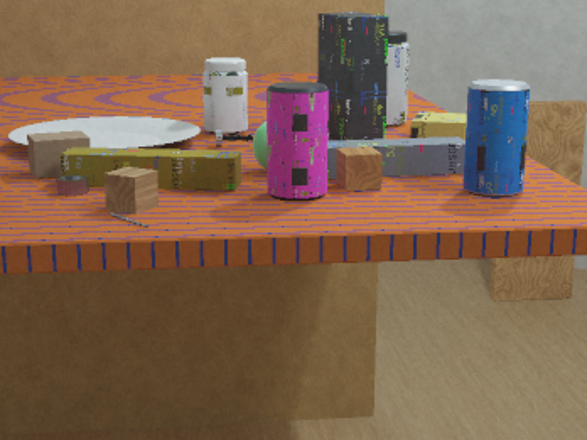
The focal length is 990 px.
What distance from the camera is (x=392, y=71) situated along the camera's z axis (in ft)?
4.908

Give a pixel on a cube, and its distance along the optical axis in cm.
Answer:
(130, 189), 100.5 cm

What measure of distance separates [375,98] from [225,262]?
49.2 cm

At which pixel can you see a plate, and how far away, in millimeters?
(115,130), 1462 millimeters

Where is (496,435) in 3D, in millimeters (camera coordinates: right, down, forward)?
(488, 519, 2374)

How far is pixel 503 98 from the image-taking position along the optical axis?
105.1cm

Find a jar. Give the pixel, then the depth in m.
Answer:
(225,96), 1.434 m

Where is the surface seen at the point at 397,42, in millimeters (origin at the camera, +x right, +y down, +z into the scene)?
(156, -267, 1492)

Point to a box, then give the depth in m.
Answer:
(439, 125), 1.411 m

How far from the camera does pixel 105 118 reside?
1.497m

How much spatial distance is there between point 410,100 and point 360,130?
49.0 cm

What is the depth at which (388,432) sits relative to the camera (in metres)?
2.387

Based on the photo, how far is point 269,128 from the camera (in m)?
1.060

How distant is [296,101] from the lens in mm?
1032

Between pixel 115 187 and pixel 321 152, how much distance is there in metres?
0.221

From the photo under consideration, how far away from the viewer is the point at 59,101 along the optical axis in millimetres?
1788

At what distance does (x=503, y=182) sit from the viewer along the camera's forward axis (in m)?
1.075
